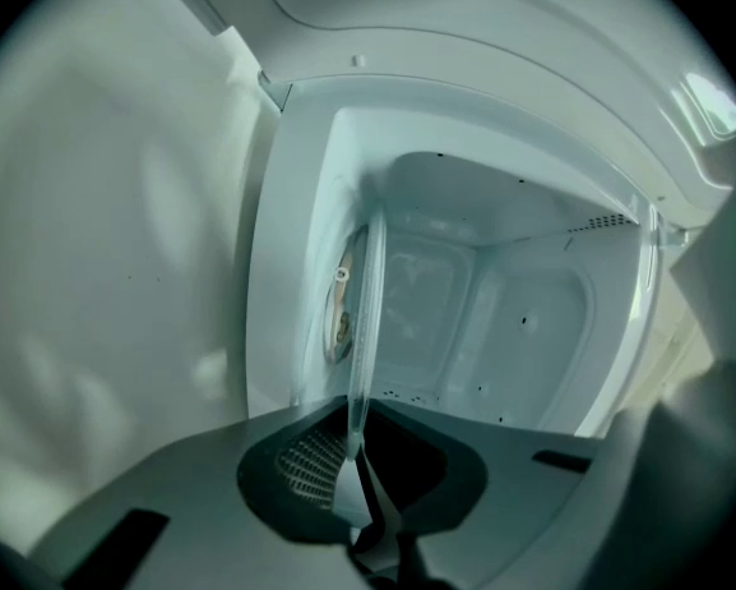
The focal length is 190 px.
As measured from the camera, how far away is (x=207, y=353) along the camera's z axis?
80mm

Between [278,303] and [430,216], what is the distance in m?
0.25

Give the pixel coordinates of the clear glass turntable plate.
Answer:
[364, 330]

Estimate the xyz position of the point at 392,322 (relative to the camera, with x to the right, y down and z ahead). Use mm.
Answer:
(44, 50, 345)

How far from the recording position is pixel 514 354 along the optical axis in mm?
188

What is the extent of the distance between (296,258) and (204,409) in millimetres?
101

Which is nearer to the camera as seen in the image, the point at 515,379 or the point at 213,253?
the point at 213,253

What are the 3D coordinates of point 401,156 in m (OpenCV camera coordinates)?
(0.020, -0.082, 0.100)

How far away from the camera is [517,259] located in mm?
199

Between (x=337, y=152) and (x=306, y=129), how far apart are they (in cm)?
1.7

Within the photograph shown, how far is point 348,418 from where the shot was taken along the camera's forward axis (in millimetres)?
94

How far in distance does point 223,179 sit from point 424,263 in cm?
30.1

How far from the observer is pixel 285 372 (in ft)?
0.28

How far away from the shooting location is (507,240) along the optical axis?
8.38 inches

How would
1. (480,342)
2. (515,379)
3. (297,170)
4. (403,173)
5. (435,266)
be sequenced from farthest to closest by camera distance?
(435,266) > (480,342) > (515,379) > (403,173) > (297,170)

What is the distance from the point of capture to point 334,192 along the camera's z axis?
98mm

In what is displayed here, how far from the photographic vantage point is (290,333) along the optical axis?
82 mm

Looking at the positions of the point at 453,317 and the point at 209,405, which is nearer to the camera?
the point at 209,405
